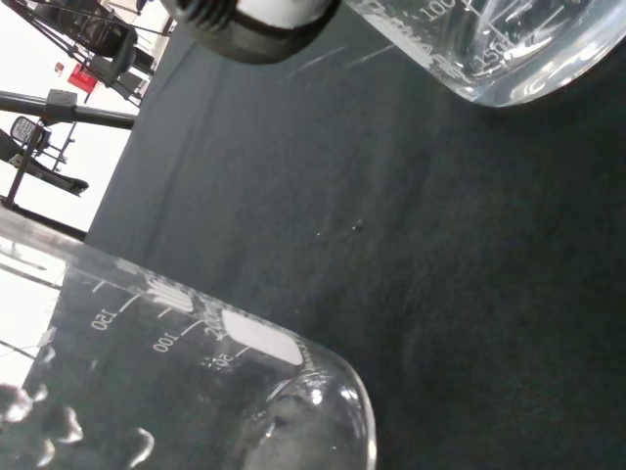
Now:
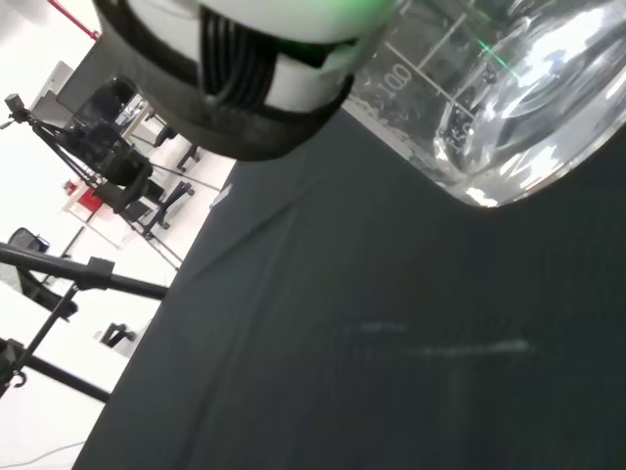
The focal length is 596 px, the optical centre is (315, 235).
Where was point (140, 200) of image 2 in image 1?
[130, 70]
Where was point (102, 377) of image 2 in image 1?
hidden
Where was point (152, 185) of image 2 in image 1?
[140, 54]
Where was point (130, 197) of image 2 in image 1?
[119, 67]
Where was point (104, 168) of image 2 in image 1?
[87, 40]
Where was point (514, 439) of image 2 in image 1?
[444, 101]
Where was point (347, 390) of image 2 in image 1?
[288, 129]
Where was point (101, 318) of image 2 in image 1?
hidden
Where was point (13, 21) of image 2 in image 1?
out of view
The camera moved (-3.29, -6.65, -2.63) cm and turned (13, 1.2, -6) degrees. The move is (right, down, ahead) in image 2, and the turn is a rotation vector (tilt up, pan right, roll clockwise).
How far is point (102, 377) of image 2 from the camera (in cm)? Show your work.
Match in image 1: hidden, so can't triangulate
Depth by eye ≈ 226.1 cm
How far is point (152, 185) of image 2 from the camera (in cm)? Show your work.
Match in image 1: (140, 54)
Lens distortion: small
Without the rotation = (140, 54) rotated by (-13, -1.2, 6) degrees = (147, 177)
Parallax in y = 177 - 185 = -8 px, too small to triangulate
Depth by eye ≈ 525.9 cm
